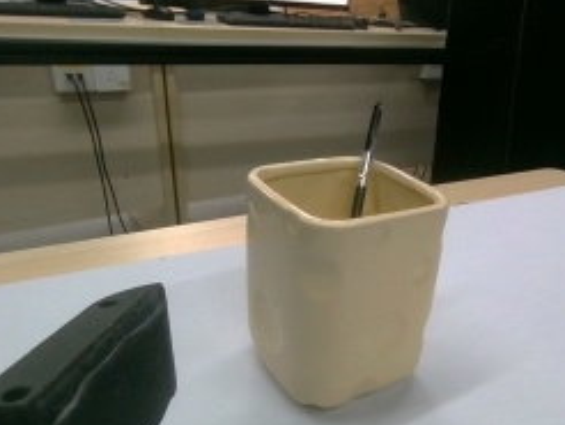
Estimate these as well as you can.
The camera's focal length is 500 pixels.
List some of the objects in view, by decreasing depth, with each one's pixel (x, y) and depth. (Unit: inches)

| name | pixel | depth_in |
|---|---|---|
| white power outlet | [428, 72] | 71.4 |
| black keyboard | [246, 19] | 59.6 |
| white power outlet | [115, 76] | 48.9 |
| black cable | [79, 83] | 47.2 |
| black pen | [375, 120] | 11.3 |
| beige ceramic cup | [338, 304] | 8.7 |

